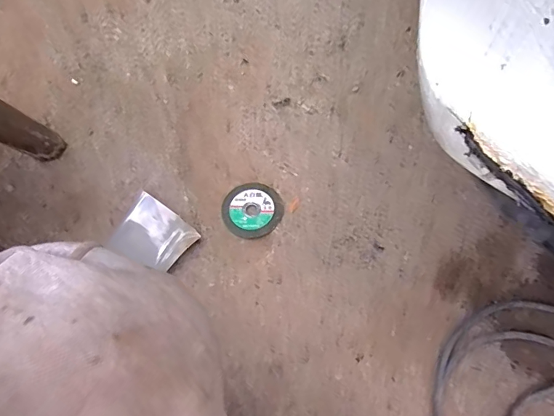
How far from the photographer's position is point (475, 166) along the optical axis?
285 millimetres

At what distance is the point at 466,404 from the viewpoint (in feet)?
1.854

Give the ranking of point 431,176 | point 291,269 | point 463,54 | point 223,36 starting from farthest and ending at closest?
point 223,36 → point 431,176 → point 291,269 → point 463,54

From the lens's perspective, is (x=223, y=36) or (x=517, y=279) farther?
(x=223, y=36)

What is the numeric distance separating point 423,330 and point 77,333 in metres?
0.517

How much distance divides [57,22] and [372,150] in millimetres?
585

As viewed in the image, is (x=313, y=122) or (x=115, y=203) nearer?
(x=115, y=203)

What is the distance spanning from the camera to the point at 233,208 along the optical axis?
658 millimetres

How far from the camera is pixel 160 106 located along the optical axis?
28.11 inches

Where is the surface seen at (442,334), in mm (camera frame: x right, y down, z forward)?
(212, 164, 599)

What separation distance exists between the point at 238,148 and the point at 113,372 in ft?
1.791

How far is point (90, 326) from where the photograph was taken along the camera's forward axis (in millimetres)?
177

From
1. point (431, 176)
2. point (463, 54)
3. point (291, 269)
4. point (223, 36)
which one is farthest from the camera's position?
point (223, 36)

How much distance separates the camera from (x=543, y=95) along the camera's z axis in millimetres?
226

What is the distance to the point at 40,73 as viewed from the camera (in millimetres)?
740

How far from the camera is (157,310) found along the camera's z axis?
0.645 feet

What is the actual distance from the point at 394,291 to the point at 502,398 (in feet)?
0.576

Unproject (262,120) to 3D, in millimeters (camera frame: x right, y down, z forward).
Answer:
(-23, -136, 711)

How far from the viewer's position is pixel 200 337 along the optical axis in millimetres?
206

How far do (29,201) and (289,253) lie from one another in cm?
37.8

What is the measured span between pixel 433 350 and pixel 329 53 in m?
0.493

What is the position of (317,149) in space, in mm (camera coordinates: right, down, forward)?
(61, -88, 694)

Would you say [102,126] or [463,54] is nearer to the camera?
[463,54]
